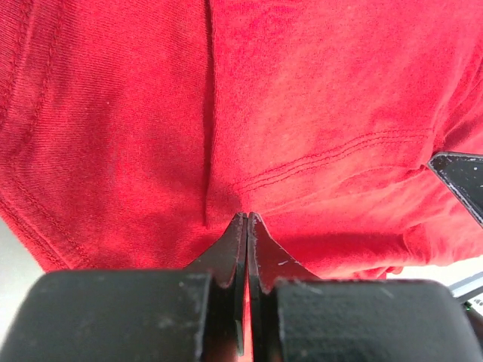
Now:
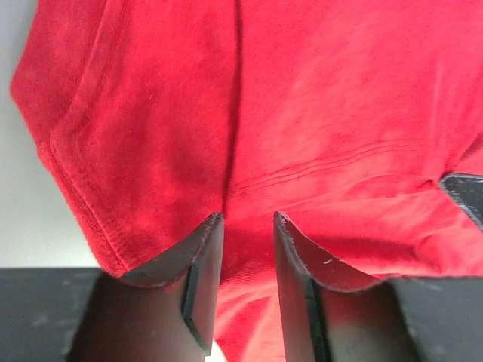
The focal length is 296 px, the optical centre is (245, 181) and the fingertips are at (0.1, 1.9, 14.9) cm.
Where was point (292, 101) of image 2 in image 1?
[274, 98]
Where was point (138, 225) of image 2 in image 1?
[106, 246]
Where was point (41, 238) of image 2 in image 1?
out of view
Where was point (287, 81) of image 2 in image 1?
[267, 76]
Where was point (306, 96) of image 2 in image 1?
[289, 92]
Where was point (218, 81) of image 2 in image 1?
[188, 79]
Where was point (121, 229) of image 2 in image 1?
[85, 254]
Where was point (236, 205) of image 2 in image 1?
[217, 214]
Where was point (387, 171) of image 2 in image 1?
[378, 164]
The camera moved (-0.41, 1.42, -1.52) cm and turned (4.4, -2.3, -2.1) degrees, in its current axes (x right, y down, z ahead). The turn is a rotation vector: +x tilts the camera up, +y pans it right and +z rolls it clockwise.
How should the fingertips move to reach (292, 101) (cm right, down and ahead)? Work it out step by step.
Same point in image 1: (274, 98)
Lens distortion: small
With the camera's turn undone = (274, 98) rotated by (-4.4, 2.3, 2.1) degrees = (288, 123)
Parallax in y = 123 − 101 = 22 px
Pixels from centre = 123 − 181 = -58 px
Depth = (focal length × move down − pixels from centre × move ahead) ÷ parallax = (296 × 1.42 − (-58) × (-1.52)) ÷ 22 = (420.32 − 88.16) ÷ 22 = 332.16 ÷ 22 = 15.1 cm
Right of the camera = (x − centre x) × depth ÷ focal length = (292 − 245) × 15.1 ÷ 296 = 2.4 cm
Down from the camera = (y − centre y) × depth ÷ focal length = (101 − 181) × 15.1 ÷ 296 = -4.1 cm
From the fingertips = (right, down, depth) − fingertips = (2.4, -4.1, 15.1) − (0.1, 1.9, 14.9) = (2.3, -6.0, 0.2) cm
Would the fingertips close on that exact spot? no
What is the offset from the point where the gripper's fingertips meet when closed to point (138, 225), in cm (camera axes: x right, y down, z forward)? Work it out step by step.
Same point in image 1: (106, 246)
Lens distortion: small
With the camera's turn undone = (106, 246) rotated by (-4.4, 2.3, 2.1) degrees = (115, 264)
Parallax in y = 264 − 225 = 39 px
Pixels from centre = 264 − 181 = 83 px
Depth = (focal length × move down − pixels from centre × move ahead) ÷ parallax = (296 × 1.42 − 83 × (-1.52)) ÷ 39 = (420.32 − (-126.16)) ÷ 39 = 546.48 ÷ 39 = 14.0 cm
Right of the camera = (x − centre x) × depth ÷ focal length = (138 − 245) × 14.0 ÷ 296 = -5.1 cm
Down from the camera = (y − centre y) × depth ÷ focal length = (225 − 181) × 14.0 ÷ 296 = 2.1 cm
From the fingertips = (right, down, depth) − fingertips = (-5.1, 2.1, 14.0) − (0.1, 1.9, 14.9) = (-5.2, 0.2, -0.9) cm
Would the fingertips close on that exact spot? no
